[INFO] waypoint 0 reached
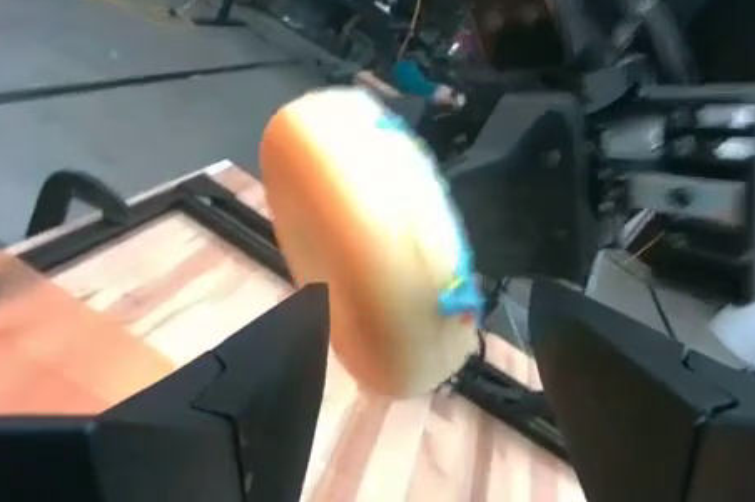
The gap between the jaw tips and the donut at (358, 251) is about 0.03 meters.
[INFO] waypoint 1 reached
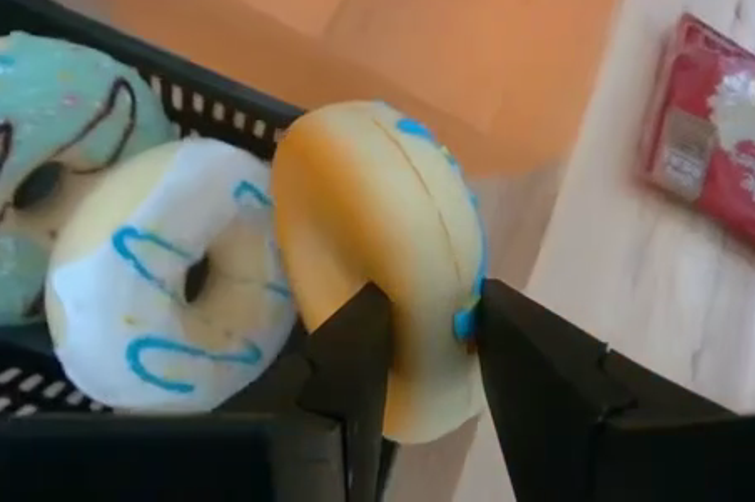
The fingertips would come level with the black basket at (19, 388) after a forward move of 0.03 meters.
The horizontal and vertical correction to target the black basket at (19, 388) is 0.11 meters left and 0.04 meters down.
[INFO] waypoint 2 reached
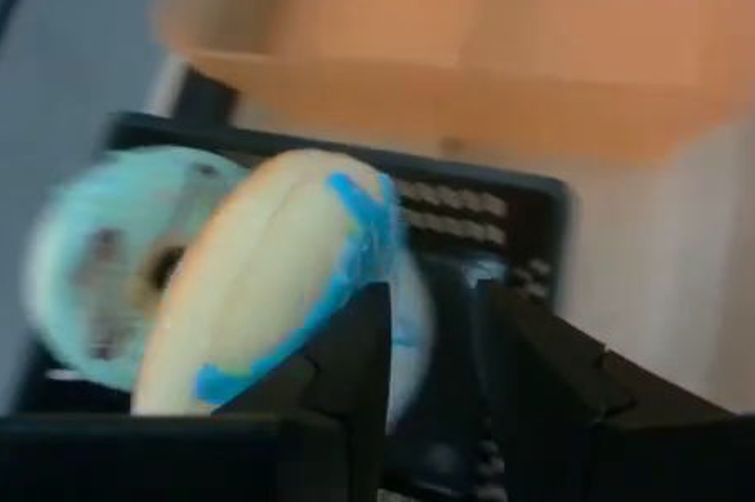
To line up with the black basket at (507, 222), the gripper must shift right.
